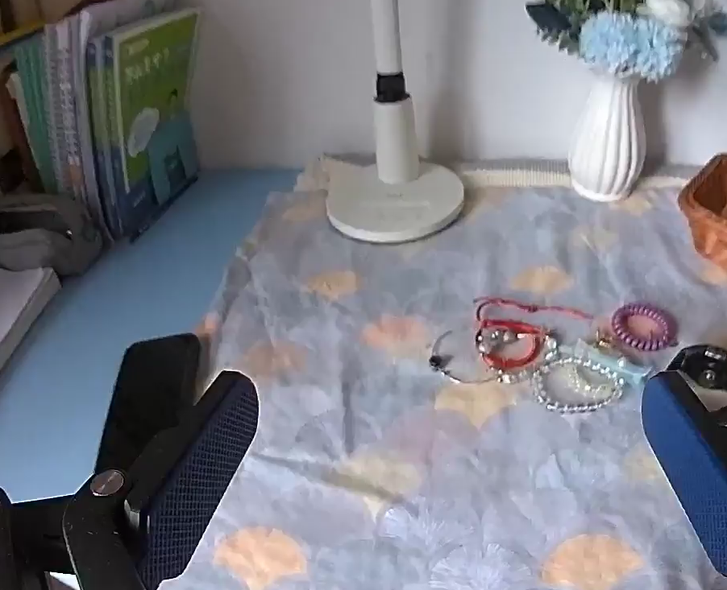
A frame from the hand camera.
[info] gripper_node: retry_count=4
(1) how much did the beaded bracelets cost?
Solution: i can't tell what they cost from a photo.
(2) dist the desk lamp at pixel (391, 176) to the spot at pixel (709, 373)? I need it in cm.
Solution: 40.9 cm
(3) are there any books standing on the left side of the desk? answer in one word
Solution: yes
(4) camera-to-desk lamp at pixel (391, 176) minus camera-to-white flower vase at pixel (608, 136)? I need it in cm.
Solution: 11.0 cm
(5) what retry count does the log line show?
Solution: the log line shows a retry count of 4.
(6) Estimate how far from the lens the spot at pixel (709, 373) is. I need it in cm.
Solution: 30.0 cm
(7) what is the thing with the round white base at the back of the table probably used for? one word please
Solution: lighting
